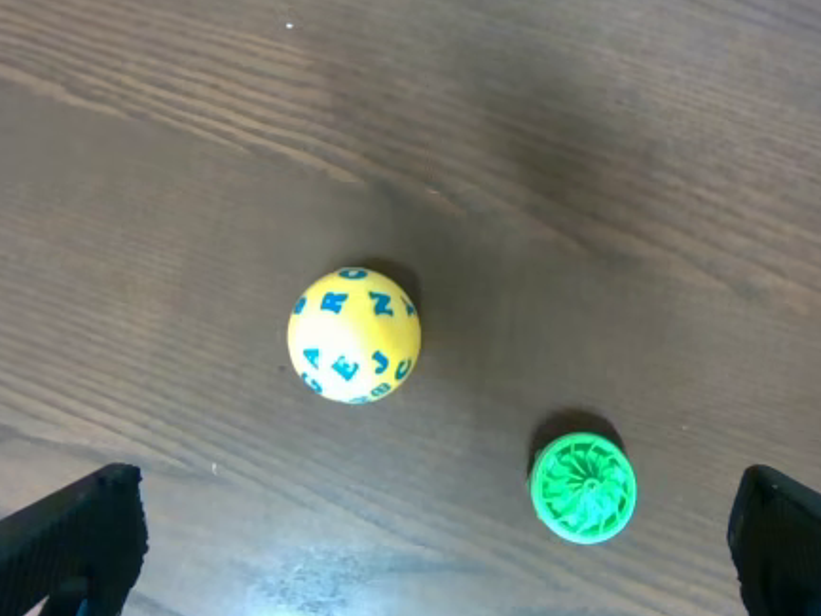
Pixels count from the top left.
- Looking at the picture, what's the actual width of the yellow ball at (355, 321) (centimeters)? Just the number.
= 6
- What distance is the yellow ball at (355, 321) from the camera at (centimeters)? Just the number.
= 28
